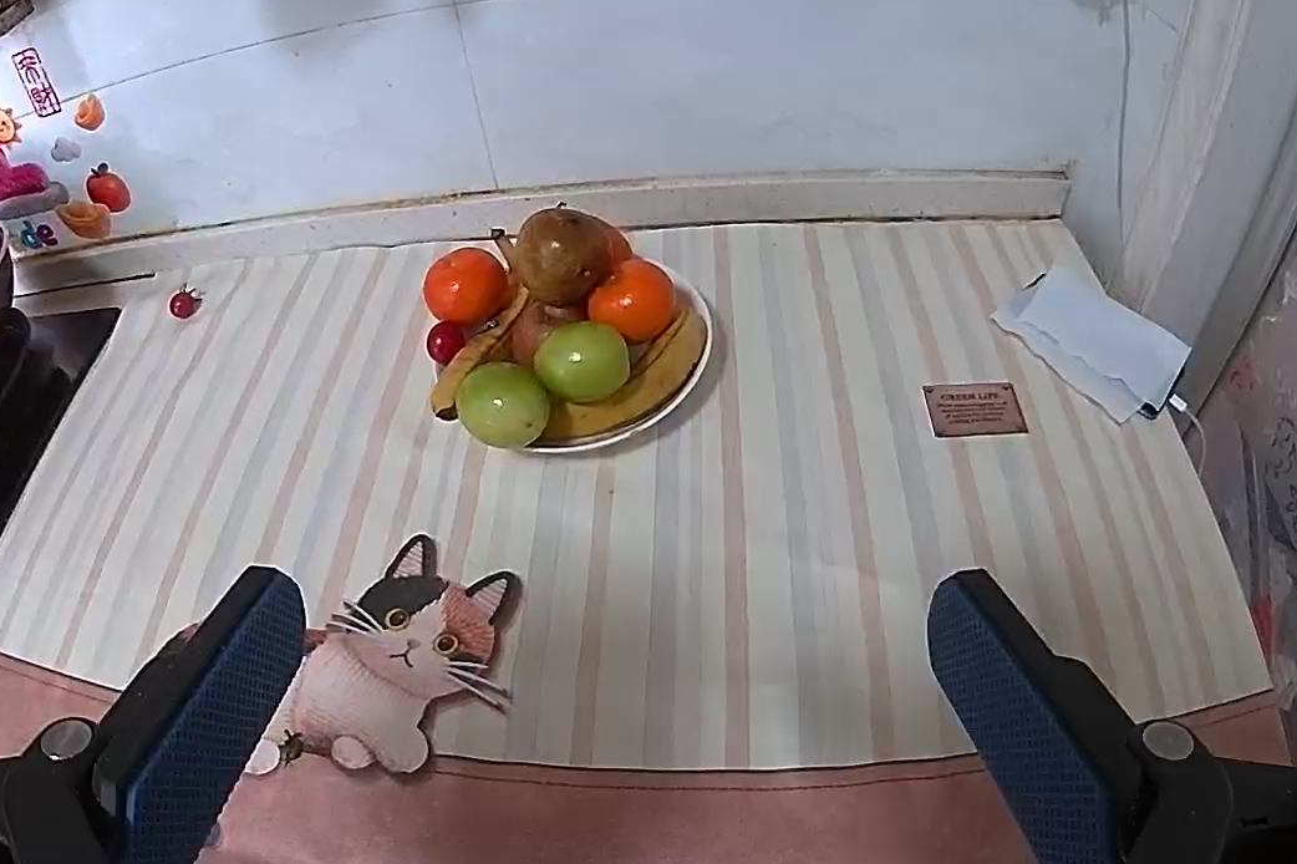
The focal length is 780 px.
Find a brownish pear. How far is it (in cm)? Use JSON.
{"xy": [563, 250], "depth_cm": 50.7}
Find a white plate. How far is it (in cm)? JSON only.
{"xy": [702, 365], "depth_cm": 54.4}
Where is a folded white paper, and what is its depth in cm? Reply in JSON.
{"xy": [1093, 345], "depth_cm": 53.7}
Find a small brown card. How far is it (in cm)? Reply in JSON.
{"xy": [972, 408], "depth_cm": 53.1}
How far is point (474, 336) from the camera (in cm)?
57.0
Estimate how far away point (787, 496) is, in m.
0.50
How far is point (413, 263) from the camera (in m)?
0.72
